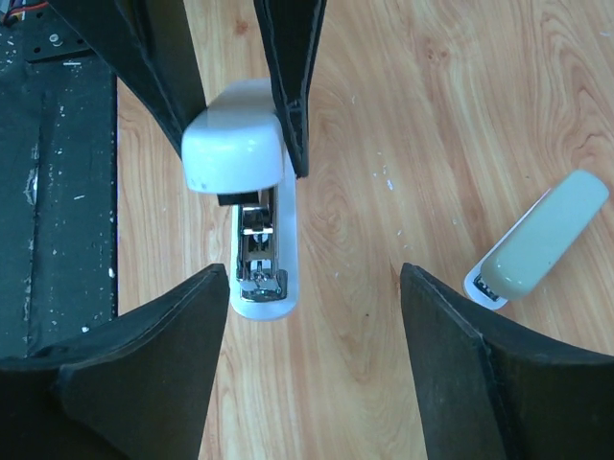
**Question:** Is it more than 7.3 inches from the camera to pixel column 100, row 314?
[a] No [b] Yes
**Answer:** b

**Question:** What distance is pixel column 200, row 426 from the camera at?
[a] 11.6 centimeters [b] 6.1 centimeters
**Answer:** a

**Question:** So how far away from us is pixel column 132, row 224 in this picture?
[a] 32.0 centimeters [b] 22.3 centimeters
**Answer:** a

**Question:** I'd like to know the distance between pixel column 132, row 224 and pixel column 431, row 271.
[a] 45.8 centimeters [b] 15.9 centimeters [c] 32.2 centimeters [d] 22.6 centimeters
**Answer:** d

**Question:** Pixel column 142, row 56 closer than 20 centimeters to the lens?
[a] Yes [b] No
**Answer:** a

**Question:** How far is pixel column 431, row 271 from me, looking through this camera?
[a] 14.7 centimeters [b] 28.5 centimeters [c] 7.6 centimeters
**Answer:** b

